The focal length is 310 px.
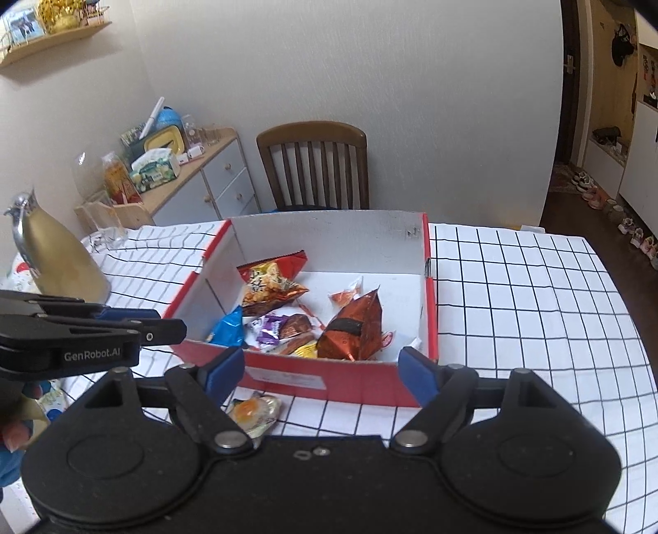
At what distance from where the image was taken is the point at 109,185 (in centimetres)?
67.0

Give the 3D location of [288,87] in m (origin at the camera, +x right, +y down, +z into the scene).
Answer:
(-0.121, -0.687, 0.937)

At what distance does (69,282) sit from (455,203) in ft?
4.192

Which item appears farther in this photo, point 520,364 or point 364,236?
point 364,236

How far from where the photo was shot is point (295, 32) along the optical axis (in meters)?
0.782

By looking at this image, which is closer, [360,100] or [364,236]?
[364,236]

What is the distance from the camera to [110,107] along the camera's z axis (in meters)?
0.780

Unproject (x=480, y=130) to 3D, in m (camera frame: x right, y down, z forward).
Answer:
(0.568, -0.540, 0.903)

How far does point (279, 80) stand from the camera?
92.2 cm

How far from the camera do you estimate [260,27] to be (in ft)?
2.543

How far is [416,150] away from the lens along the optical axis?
3.363 feet

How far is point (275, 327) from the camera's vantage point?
1.153 feet

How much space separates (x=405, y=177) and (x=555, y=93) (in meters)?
0.713

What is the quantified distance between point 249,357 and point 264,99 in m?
1.042

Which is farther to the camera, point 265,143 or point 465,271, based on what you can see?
point 265,143

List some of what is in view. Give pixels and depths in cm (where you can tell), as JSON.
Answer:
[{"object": "red-yellow bag", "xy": [267, 284], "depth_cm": 37.3}, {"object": "yellow sweet", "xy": [251, 411], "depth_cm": 28.6}, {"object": "gold jug", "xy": [54, 255]}, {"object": "sideboard", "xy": [198, 181], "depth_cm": 88.5}, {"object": "copper foil bag", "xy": [354, 329], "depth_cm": 27.8}]

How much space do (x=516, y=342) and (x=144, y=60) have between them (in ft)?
4.912

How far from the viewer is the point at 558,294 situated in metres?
0.353
